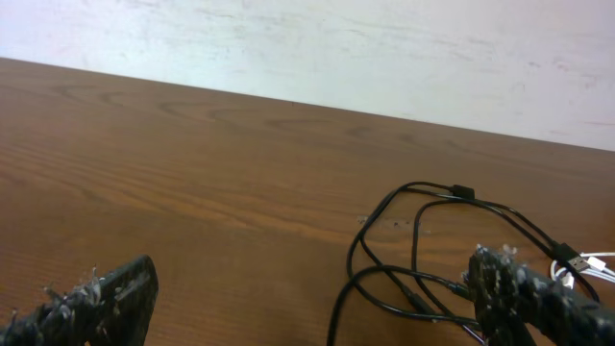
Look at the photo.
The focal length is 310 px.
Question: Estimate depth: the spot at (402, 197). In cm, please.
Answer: 39.2 cm

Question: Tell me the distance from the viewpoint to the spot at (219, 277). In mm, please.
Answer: 271 mm

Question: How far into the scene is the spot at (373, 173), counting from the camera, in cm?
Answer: 42.8 cm

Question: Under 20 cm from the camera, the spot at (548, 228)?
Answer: No

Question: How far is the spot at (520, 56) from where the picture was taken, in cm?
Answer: 51.1 cm

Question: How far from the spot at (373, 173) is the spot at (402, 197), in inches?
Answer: 2.2 in

